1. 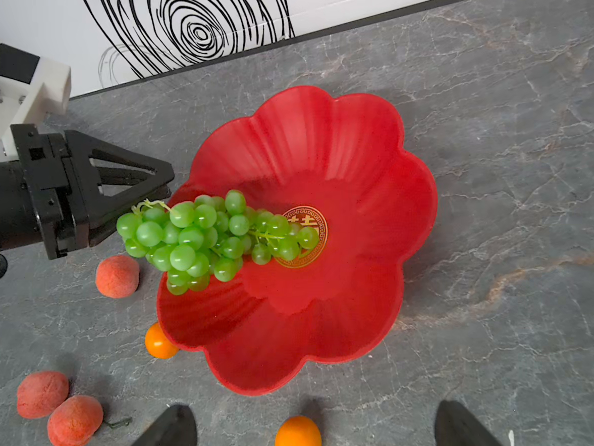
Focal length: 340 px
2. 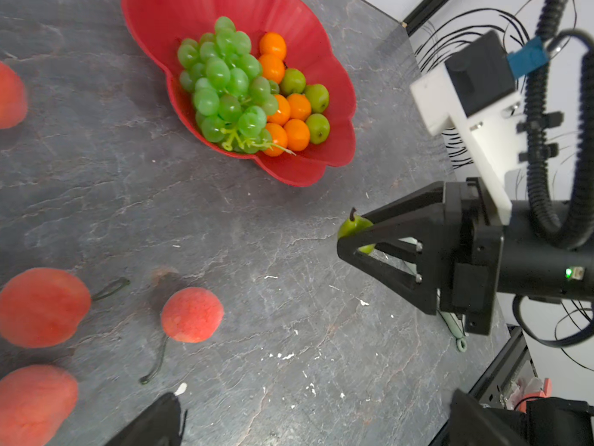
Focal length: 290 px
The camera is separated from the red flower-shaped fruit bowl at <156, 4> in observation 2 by 10.5 inches.
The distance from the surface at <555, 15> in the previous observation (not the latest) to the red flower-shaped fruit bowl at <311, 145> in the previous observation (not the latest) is 9.9 inches.
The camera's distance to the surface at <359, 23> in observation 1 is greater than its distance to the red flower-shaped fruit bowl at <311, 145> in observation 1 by 3.5 inches.
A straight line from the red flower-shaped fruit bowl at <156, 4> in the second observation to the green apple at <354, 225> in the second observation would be 9.7 inches long.
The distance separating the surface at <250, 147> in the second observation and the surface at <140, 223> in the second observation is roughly 4.2 inches.
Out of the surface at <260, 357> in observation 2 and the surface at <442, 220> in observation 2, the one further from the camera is the surface at <260, 357> in observation 2.
